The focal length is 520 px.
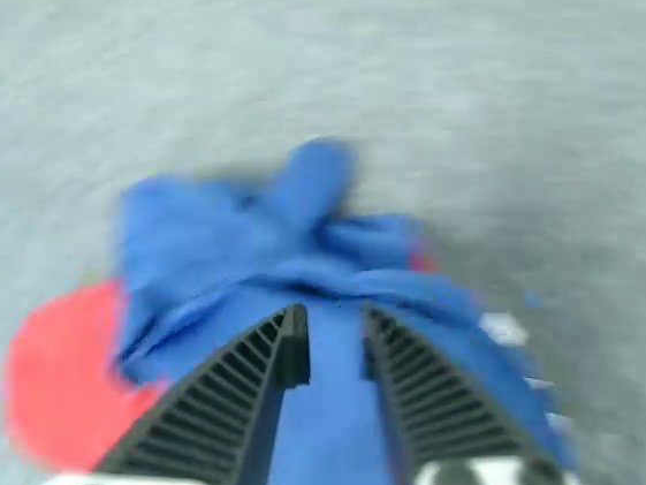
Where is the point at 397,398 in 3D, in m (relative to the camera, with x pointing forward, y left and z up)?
(0.098, -0.014, -0.029)

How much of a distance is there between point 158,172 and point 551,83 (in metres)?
0.286

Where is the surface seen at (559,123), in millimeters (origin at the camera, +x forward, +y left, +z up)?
(348, -160, 80)

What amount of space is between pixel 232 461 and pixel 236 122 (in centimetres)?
32.7

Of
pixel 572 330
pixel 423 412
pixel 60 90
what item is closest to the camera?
pixel 423 412

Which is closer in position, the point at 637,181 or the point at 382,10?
the point at 637,181

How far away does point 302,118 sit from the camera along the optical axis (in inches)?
14.87

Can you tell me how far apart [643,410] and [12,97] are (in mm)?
496

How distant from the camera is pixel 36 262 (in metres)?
0.378

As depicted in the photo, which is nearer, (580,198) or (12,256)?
(580,198)

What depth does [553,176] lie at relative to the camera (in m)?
0.340

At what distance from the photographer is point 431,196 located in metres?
0.349

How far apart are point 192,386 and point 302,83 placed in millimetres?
319

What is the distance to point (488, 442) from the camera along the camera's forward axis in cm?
8.4

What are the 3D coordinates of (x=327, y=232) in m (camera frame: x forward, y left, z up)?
(0.319, -0.003, 0.006)

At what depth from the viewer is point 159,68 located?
407mm

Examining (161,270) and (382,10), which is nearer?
(161,270)

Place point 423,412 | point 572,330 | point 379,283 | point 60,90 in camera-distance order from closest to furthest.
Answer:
point 423,412 → point 379,283 → point 572,330 → point 60,90

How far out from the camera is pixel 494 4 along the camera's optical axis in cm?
37.9

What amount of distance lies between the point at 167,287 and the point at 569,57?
30.9cm

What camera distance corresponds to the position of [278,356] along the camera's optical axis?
0.116m

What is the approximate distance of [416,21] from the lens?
0.384 m

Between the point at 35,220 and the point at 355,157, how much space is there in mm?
237
